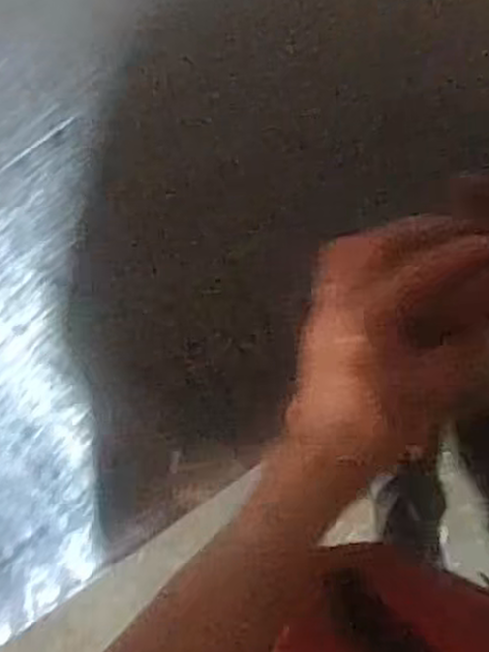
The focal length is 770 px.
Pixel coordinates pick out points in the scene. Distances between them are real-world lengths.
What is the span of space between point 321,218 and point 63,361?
22.7 centimetres

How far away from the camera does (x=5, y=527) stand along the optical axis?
1.881 feet

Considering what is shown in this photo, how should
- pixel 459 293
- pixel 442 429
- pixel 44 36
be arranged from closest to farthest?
pixel 459 293 → pixel 44 36 → pixel 442 429

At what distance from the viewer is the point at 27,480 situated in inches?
22.40

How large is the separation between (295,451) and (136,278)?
0.698ft

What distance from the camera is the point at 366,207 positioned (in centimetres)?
60.1

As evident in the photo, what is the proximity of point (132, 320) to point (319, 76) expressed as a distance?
0.784 feet

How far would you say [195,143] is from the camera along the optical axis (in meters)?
0.59

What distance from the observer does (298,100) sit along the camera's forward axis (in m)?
0.59

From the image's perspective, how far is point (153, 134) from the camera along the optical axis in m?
0.58

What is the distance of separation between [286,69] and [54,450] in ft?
1.11

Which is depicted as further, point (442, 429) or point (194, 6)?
point (442, 429)

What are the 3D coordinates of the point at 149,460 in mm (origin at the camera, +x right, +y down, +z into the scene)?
(-71, 97, 575)

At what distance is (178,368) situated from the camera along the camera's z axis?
58.6 cm

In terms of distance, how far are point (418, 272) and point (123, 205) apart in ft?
0.83

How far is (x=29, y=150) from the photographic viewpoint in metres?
0.56

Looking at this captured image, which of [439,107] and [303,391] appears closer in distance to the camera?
[303,391]

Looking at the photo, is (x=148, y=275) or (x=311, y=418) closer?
(x=311, y=418)

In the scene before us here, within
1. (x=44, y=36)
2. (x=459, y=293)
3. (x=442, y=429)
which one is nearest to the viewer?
(x=459, y=293)

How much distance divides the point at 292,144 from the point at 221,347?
0.557ft

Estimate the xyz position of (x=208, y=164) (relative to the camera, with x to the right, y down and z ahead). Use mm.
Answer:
(-29, -128, 593)

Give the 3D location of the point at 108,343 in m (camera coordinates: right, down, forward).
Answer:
(-0.101, 0.012, 0.570)

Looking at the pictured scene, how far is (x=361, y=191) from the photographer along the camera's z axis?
601mm
